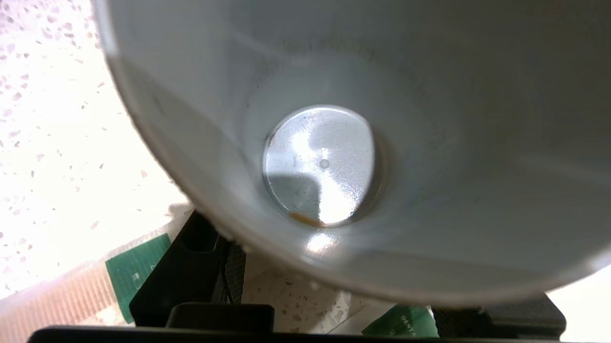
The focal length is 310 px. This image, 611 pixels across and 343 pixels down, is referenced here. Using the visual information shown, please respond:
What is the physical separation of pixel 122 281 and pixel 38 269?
3.9 cm

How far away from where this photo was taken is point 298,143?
0.142 m

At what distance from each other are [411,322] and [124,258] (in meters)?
0.126

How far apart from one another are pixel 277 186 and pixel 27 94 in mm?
134

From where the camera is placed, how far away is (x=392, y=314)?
4.96 inches

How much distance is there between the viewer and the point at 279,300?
0.446 ft

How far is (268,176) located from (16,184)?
11.9 cm

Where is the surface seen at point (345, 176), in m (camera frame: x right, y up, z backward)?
(0.019, -0.001, -0.142)

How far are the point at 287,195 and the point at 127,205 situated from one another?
75mm

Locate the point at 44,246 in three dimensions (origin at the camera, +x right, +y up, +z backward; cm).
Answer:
(-11.7, -3.2, -13.8)

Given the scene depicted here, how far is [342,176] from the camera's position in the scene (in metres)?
0.142

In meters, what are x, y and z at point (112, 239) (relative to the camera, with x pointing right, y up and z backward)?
(-0.087, -0.030, -0.139)

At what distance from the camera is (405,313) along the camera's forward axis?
0.126 m

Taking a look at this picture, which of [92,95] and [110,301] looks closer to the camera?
[110,301]

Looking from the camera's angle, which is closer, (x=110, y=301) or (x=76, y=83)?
(x=110, y=301)

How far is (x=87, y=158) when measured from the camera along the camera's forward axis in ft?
0.486

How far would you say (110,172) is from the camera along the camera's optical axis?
0.147m

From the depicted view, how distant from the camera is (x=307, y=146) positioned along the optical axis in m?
0.142

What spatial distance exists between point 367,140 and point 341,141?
1.2 centimetres

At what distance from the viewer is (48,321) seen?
12.9 cm

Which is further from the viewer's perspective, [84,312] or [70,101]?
[70,101]
